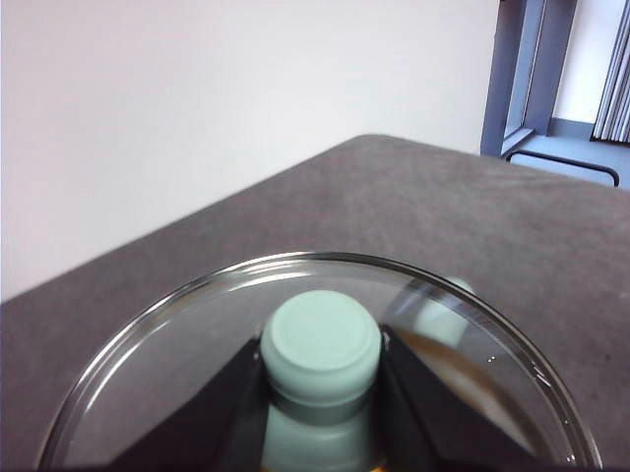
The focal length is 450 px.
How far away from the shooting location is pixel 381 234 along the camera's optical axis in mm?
590

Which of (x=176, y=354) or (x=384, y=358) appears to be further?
(x=176, y=354)

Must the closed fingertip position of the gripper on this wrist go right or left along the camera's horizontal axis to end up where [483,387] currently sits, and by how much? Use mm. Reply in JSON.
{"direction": "right", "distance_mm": 55}

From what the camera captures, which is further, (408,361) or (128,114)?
(128,114)

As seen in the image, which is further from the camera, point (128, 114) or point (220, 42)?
point (220, 42)

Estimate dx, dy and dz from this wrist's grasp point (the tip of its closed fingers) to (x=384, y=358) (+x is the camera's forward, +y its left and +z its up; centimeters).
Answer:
(-1.3, -1.4, 0.0)

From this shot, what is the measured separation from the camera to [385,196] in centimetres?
68.3

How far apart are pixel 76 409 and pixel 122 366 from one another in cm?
2.0

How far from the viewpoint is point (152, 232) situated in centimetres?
61.6

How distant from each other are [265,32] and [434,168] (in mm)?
347

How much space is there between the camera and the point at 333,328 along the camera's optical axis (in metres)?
0.10

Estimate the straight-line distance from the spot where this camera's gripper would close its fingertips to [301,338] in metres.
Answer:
0.02

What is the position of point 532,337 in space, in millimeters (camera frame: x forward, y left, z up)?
(423, -198, -96)

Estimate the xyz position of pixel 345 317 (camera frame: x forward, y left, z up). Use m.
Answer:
(0.108, -0.005, -0.020)

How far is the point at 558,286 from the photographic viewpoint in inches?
19.11

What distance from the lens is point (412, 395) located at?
0.09m

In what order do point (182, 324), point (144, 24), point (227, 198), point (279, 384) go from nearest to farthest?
point (279, 384) < point (182, 324) < point (144, 24) < point (227, 198)

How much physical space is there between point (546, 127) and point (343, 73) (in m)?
2.63

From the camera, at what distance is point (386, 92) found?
94.4cm

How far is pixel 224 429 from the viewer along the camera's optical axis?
0.272 feet

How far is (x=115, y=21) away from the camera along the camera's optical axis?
505 millimetres

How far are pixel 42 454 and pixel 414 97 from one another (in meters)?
1.02

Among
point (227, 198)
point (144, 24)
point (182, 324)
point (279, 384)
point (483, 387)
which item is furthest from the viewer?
point (227, 198)

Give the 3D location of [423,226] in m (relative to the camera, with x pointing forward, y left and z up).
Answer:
(0.603, -0.137, 0.013)

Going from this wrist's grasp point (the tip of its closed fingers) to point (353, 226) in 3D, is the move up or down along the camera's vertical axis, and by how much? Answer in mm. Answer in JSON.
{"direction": "up", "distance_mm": 43}

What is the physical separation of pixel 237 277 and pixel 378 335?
9.8 cm
